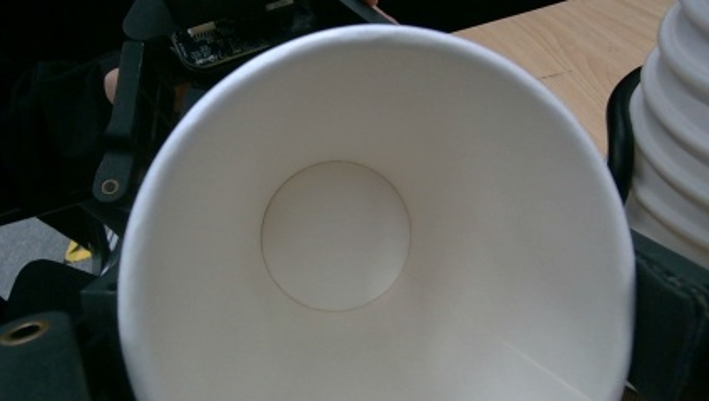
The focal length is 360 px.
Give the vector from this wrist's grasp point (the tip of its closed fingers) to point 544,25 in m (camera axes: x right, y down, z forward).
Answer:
(0.216, -0.213, 0.314)

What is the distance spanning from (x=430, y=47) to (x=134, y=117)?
0.10 meters

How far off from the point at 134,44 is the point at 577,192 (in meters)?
0.14

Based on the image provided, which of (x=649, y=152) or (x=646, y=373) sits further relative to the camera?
(x=649, y=152)

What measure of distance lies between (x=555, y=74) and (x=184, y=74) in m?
0.35

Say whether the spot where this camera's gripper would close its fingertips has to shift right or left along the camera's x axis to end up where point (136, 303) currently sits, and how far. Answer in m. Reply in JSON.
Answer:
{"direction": "left", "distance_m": 0.040}

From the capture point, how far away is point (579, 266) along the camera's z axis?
68mm

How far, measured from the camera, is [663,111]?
0.319ft

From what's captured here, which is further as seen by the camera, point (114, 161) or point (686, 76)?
point (114, 161)

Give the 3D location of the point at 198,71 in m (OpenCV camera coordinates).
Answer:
(-0.055, -0.045, 0.127)

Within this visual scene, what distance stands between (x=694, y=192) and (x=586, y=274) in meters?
0.05

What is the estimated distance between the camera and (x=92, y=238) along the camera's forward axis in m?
1.03

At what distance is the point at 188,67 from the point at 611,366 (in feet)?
0.47

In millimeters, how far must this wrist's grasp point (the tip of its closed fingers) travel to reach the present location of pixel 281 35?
77

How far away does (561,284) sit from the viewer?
0.07 meters

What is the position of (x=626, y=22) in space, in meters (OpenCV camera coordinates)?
(0.295, -0.193, 0.391)

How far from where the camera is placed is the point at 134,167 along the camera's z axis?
11.4 centimetres

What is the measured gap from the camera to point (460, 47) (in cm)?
5.7

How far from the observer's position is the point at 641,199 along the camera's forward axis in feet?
0.36

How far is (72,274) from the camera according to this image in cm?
27.1

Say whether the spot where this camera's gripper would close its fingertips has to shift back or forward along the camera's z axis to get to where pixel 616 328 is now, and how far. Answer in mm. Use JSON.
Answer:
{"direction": "back", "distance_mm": 49}

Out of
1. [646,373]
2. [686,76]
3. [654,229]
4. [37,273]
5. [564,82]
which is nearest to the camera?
[646,373]

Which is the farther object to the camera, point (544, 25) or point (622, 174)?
point (544, 25)

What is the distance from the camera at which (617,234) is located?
0.06 meters

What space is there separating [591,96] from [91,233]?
1201mm

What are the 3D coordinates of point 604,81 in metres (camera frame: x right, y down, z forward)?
(0.231, -0.110, 0.333)

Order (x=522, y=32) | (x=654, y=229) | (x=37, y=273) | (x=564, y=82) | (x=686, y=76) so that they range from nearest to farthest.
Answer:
(x=686, y=76), (x=654, y=229), (x=37, y=273), (x=564, y=82), (x=522, y=32)
